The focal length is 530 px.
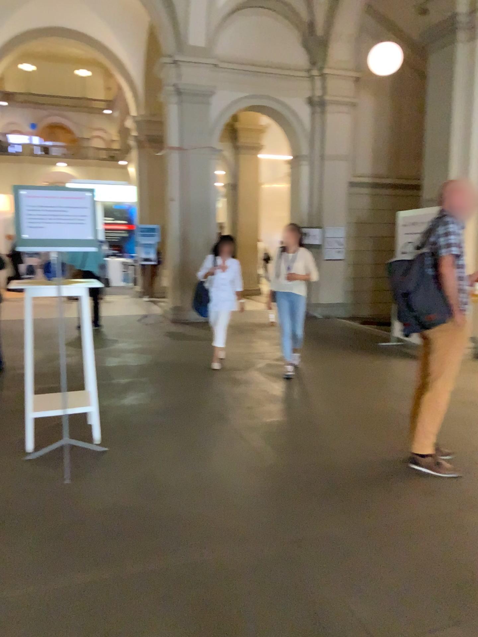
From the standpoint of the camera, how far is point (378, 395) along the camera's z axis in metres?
4.99

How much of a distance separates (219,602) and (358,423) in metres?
2.38

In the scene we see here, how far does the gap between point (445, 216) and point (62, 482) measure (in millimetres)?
2922

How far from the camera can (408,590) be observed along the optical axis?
225 centimetres

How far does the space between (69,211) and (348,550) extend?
2522 millimetres

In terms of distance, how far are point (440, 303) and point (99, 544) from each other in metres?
2.34

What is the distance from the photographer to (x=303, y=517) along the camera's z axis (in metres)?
2.83

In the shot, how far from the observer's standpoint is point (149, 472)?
337cm

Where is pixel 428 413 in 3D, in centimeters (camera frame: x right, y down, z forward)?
(123, 63, 344)

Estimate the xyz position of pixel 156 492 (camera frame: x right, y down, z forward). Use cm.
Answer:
(-49, 104, 310)

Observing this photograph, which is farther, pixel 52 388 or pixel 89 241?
pixel 52 388

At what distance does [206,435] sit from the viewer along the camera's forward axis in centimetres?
402

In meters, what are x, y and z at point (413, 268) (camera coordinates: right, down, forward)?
(1.05, -0.29, 3.19)

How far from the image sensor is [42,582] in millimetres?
2285

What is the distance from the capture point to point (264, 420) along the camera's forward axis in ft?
14.3

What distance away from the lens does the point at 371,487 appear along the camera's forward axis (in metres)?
3.18

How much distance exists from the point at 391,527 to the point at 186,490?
46.0 inches

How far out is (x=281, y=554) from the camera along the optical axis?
2496mm

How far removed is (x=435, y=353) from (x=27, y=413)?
2.75 m
